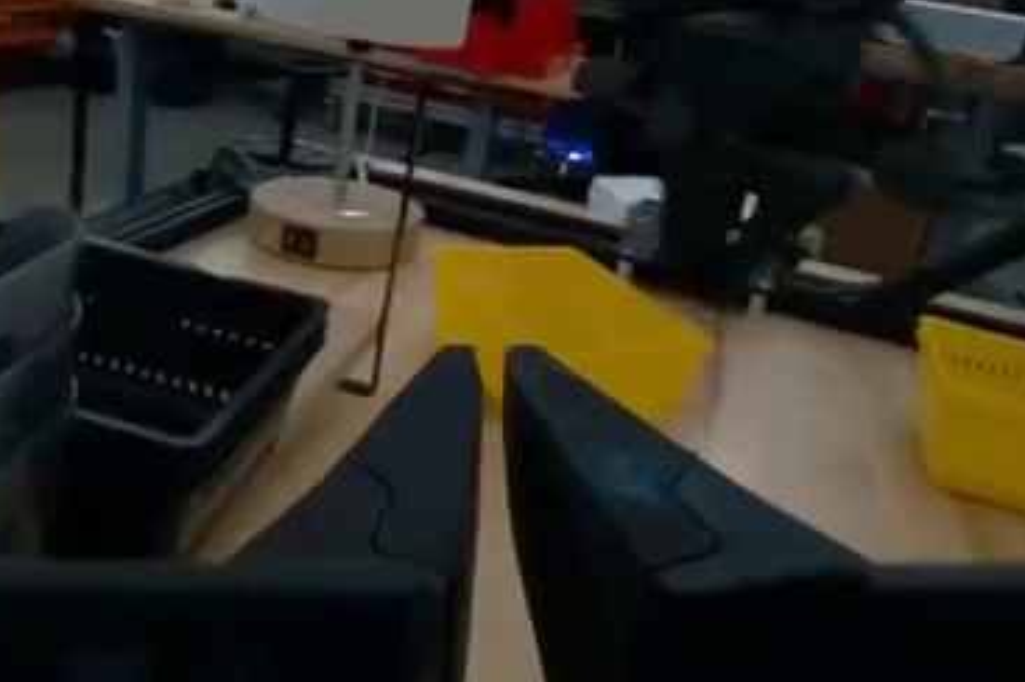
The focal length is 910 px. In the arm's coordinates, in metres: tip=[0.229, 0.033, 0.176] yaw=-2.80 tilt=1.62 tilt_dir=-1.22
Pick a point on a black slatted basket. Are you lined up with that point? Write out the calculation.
Black slatted basket: at (199, 342)
Where the gripper would land if lowered vertically: below the picture
Gap right in the picture ≈ -0.077 m
Gap up in the picture ≈ 0.223 m
Picture right, in the arm's axes = (cos(yaw), sin(yaw)) = (cos(-2.80), sin(-2.80)) = (-0.942, -0.335)
Picture up, in the arm's axes = (-sin(yaw), cos(yaw)) = (0.335, -0.942)
Move = gap right × picture right + gap up × picture up = -0.077 × (-0.942, -0.335) + 0.223 × (0.335, -0.942) = (0.147, -0.184) m
Target = tip + move = (0.229, 0.033) + (0.147, -0.184) = (0.376, -0.151) m
Distance to move = √(0.147² + (-0.184)²) = 0.236 m
Lined up (within 0.02 m)? 0.236 ≥ 0.02, so no
